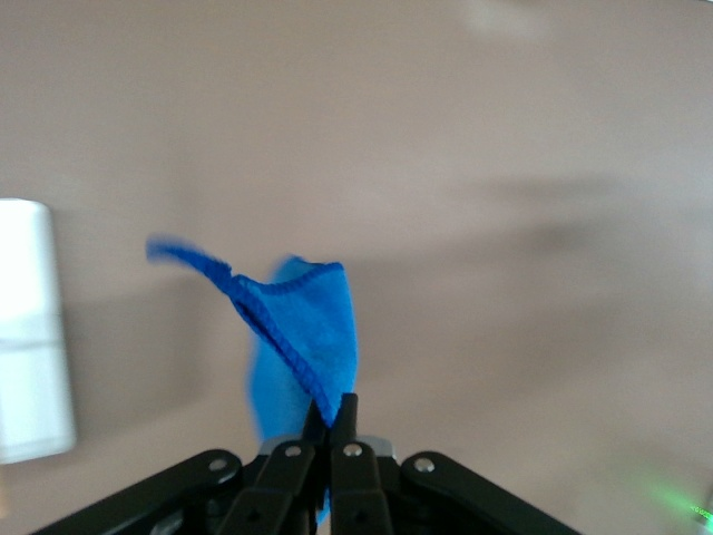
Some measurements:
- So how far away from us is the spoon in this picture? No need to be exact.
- not visible
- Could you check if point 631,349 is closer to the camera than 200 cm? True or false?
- true
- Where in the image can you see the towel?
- 310,333
